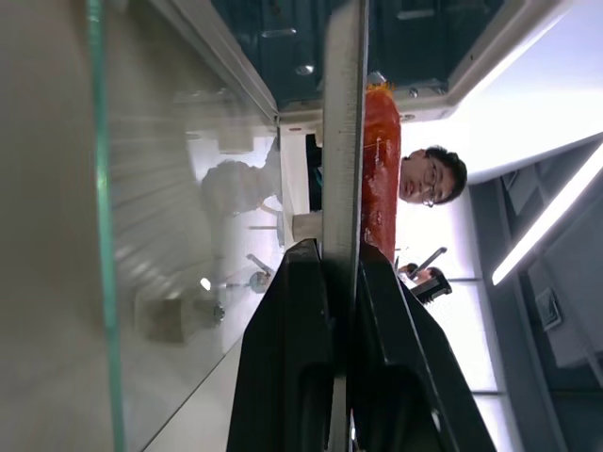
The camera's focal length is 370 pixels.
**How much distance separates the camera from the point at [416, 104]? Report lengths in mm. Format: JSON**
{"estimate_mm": 366}

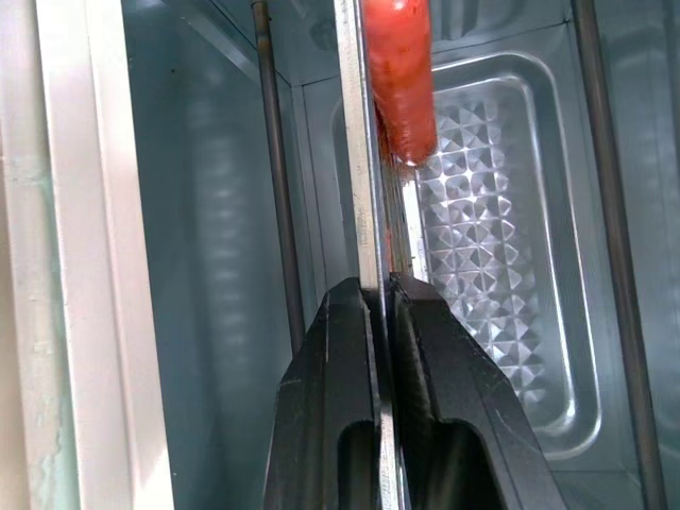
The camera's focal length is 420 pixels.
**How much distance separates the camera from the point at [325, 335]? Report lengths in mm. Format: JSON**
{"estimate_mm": 71}

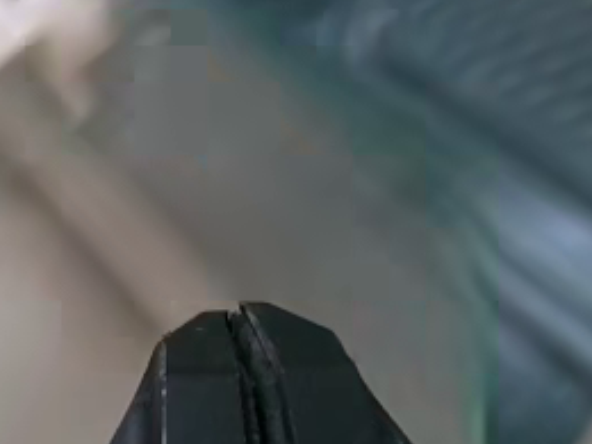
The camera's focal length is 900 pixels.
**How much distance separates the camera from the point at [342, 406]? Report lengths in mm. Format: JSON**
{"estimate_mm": 72}

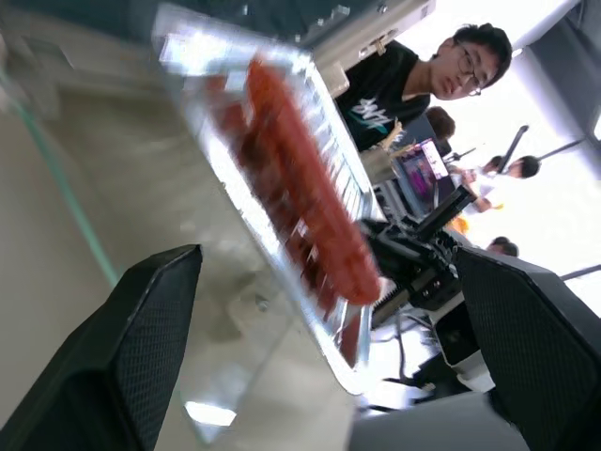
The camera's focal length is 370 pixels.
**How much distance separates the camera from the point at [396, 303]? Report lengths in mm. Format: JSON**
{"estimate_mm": 257}

